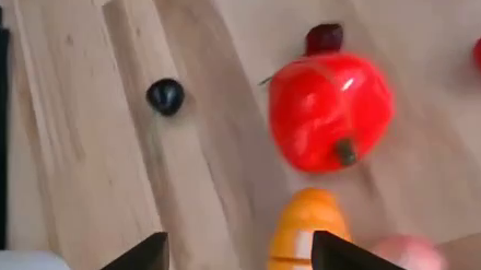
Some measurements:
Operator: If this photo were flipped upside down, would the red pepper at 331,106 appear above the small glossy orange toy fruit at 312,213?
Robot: no
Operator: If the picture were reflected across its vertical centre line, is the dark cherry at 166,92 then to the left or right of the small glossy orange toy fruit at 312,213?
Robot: right
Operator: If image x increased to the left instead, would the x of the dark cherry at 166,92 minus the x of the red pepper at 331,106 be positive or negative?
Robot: positive
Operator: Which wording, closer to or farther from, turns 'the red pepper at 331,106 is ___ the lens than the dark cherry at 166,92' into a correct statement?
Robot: closer to
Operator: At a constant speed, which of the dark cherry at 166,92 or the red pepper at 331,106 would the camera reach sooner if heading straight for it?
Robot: the red pepper
